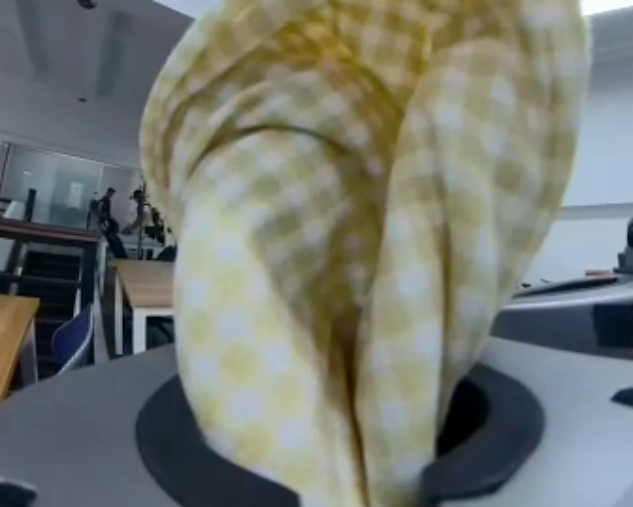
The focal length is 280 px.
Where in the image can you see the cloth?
(360, 217)

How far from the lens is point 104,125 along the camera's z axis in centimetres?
442.2

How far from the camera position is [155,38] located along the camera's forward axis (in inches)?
111.52

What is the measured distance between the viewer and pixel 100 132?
4404mm

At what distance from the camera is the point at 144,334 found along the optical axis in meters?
1.14

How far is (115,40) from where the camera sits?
279.7cm

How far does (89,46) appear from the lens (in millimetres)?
2826

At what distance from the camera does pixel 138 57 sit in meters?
3.24
